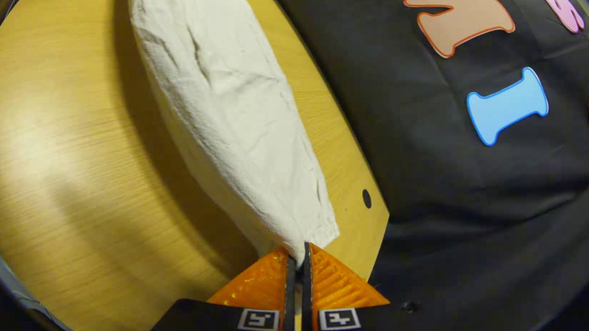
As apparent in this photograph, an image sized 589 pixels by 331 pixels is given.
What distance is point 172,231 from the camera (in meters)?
0.170

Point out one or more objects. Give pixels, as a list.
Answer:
- trousers [225,92]

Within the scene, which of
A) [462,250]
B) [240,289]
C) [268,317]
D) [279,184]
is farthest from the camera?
[462,250]

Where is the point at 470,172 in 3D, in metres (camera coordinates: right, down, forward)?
(0.491, 0.034, 0.505)

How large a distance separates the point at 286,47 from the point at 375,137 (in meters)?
0.369

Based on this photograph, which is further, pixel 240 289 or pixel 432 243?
pixel 432 243

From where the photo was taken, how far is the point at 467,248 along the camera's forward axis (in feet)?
1.967

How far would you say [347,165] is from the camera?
1.754 feet

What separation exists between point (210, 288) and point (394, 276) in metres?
0.749

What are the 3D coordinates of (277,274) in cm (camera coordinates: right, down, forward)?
(-0.9, 6.6, 11.0)

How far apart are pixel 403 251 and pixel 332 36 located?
859 millimetres

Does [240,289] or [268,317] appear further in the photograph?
[240,289]

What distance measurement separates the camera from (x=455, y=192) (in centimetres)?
55.8

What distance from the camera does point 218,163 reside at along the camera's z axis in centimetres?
13.7

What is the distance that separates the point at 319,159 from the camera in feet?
1.431

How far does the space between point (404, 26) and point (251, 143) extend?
1.713 ft

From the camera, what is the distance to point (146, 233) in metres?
0.150

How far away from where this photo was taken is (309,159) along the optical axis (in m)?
0.391
